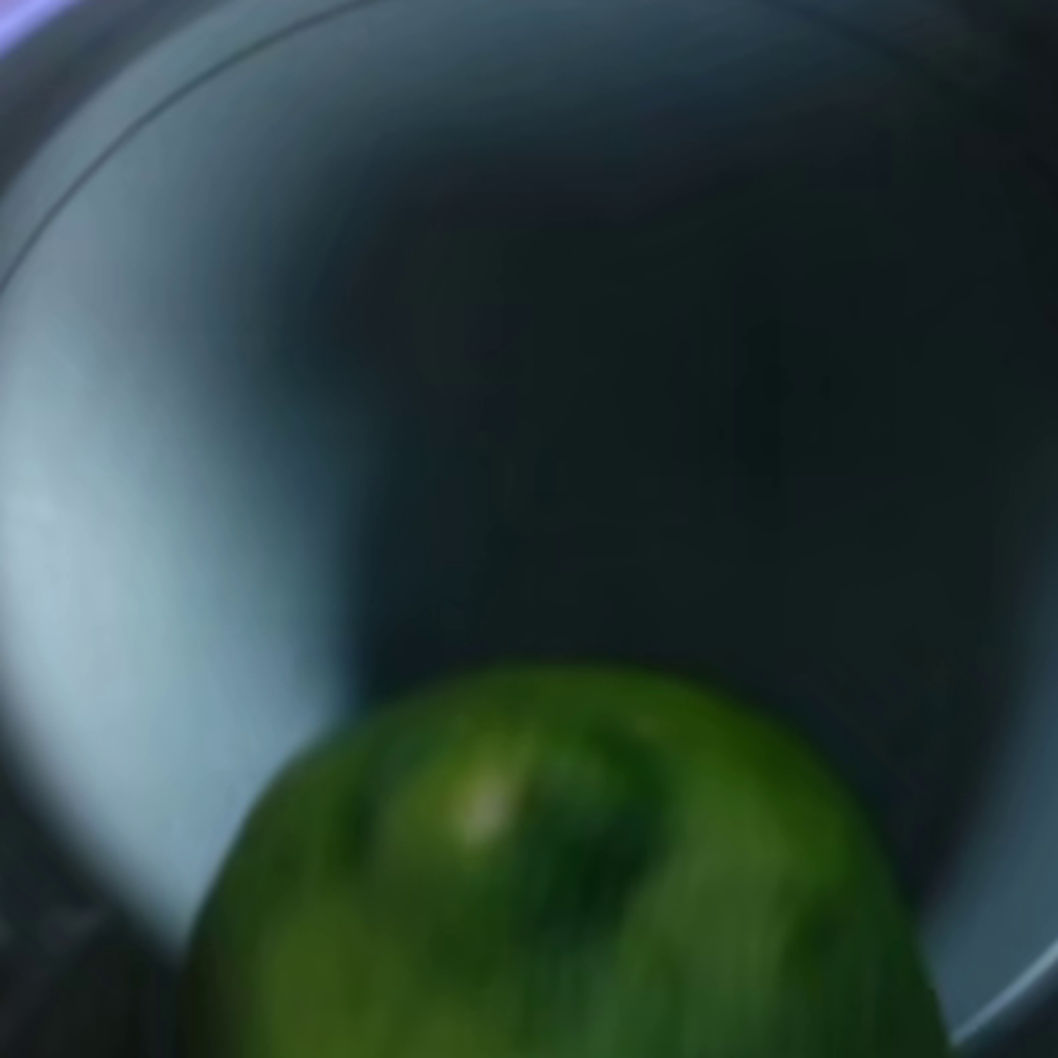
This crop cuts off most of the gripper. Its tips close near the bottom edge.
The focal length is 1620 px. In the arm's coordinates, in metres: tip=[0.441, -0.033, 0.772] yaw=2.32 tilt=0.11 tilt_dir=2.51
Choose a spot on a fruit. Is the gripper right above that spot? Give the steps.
Fruit: pixel (570, 979)
Going straight down, the gripper lands at: (694, 1008)
Gap right in the picture ≈ -0.010 m
Gap up in the picture ≈ 0.012 m
Picture right, in the arm's axes = (cos(yaw), sin(yaw)) = (cos(2.32), sin(2.32)) = (-0.681, 0.732)
Picture up, in the arm's axes = (-sin(yaw), cos(yaw)) = (-0.732, -0.681)
Move = gap right * picture right + gap up * picture up = -0.010 * (-0.681, 0.732) + 0.012 * (-0.732, -0.681) = (-0.002, -0.015) m
Target = tip + move = (0.441, -0.033) + (-0.002, -0.015) = (0.439, -0.048) m
Distance to move = sqrt((-0.002)^2 + (-0.015)^2) = 0.015 m
Lined up (within 0.02 m)? 0.015 < 0.02, so yes
